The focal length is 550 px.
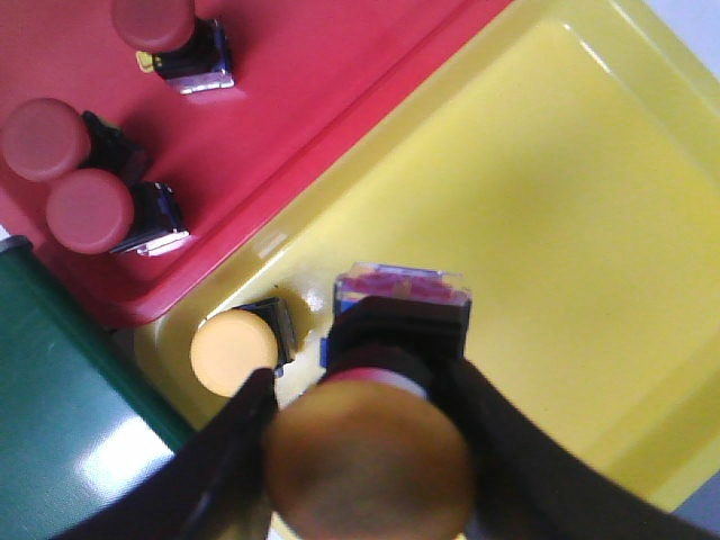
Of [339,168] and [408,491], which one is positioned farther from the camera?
[339,168]

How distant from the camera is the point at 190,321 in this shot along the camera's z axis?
0.310m

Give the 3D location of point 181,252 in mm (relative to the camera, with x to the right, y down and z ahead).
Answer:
(-101, -3, 319)

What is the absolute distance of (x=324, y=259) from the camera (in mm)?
320

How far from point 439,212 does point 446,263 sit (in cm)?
3.0

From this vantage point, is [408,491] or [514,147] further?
[514,147]

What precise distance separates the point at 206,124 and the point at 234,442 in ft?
0.883

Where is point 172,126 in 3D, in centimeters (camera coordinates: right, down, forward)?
(-10.6, -7.5, 32.2)

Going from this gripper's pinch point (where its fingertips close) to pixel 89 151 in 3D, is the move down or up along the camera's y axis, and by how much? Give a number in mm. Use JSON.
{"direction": "up", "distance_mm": 80}

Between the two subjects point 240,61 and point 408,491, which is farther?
point 240,61

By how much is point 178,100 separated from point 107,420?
0.179 meters

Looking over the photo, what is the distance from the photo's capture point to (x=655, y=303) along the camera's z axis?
31.2 centimetres

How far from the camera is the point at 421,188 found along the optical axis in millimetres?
319

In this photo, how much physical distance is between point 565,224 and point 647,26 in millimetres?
113

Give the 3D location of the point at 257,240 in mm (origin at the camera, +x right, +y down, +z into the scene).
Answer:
(-54, -9, 298)

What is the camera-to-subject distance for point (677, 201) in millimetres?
313

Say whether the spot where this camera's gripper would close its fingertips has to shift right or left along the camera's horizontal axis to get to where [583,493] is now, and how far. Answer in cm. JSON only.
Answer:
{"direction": "right", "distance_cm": 2.4}

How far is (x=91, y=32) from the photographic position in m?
0.325

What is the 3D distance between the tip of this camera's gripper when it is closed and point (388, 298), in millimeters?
28

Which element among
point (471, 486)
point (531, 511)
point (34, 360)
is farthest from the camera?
point (34, 360)

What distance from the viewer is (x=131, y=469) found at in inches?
9.92

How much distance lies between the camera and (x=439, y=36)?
29.3 cm

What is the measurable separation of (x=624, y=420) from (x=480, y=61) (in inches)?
8.58

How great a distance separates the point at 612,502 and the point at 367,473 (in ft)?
0.111

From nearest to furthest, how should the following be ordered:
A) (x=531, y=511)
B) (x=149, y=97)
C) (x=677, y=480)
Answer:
1. (x=531, y=511)
2. (x=677, y=480)
3. (x=149, y=97)

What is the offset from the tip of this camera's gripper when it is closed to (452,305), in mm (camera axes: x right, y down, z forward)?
(20, -20, 15)

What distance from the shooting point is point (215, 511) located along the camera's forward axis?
6.8 centimetres
